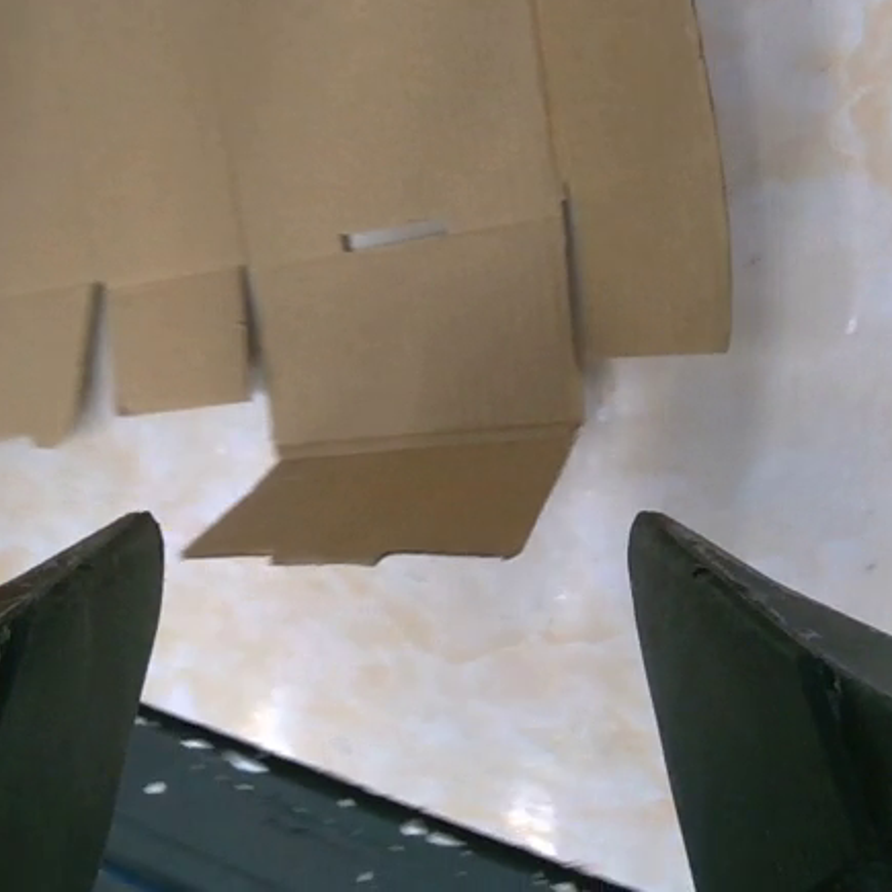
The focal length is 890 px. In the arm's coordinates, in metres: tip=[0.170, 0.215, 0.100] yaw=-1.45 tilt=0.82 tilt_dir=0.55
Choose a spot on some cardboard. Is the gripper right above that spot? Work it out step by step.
Cardboard: pixel (325, 128)
Going straight down, the gripper lands at: (509, 459)
Gap right in the picture ≈ -0.059 m
Gap up in the picture ≈ 0.081 m
Picture right, in the arm's axes = (cos(yaw), sin(yaw)) = (cos(-1.45), sin(-1.45)) = (0.121, -0.993)
Picture up, in the arm's axes = (-sin(yaw), cos(yaw)) = (0.993, 0.121)
Move = gap right × picture right + gap up × picture up = -0.059 × (0.121, -0.993) + 0.081 × (0.993, 0.121) = (0.073, 0.068) m
Target = tip + move = (0.170, 0.215) + (0.073, 0.068) = (0.243, 0.283) m
Distance to move = √(0.073² + 0.068²) = 0.100 m
Lined up (within 0.02 m)? 0.100 ≥ 0.02, so no
